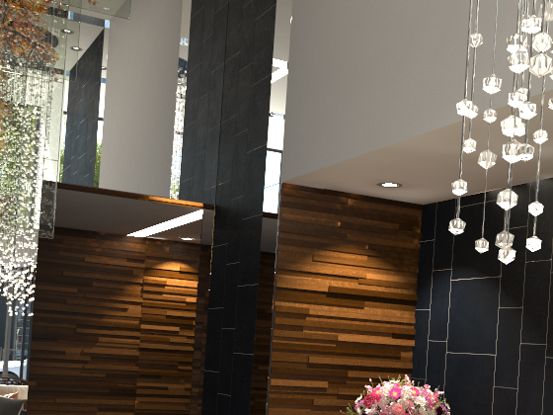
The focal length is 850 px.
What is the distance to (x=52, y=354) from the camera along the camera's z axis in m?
9.85

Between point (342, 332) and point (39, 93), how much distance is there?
9.38 feet

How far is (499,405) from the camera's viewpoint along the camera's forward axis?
5.86 m

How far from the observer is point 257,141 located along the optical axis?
23.3 ft

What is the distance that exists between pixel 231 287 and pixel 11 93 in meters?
2.30

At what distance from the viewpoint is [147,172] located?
7568 millimetres

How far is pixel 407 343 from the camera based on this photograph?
6872mm

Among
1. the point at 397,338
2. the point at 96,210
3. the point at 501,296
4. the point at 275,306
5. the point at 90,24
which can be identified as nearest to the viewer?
the point at 501,296

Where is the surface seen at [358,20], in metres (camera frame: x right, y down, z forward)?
(0.54, -1.20, 5.81)

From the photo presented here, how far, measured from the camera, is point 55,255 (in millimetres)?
10011

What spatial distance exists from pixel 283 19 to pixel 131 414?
17.7 ft

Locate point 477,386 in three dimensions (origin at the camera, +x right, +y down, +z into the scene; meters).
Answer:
(1.48, 1.31, 6.10)

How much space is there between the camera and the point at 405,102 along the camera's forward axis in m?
5.15

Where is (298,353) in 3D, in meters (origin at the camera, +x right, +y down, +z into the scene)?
(0.17, 1.12, 6.46)

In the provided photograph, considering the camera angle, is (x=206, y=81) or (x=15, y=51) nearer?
(x=15, y=51)

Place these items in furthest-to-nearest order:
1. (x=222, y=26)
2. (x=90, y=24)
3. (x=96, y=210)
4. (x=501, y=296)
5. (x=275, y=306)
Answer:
(x=96, y=210) > (x=222, y=26) > (x=90, y=24) > (x=275, y=306) > (x=501, y=296)

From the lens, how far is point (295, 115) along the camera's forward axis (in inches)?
256

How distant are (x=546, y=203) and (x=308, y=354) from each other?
2.08 meters

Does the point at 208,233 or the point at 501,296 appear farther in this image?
the point at 208,233

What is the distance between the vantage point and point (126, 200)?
788cm

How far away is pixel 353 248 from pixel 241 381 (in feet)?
4.59

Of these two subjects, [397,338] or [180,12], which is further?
[180,12]

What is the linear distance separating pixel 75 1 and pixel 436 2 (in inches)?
112
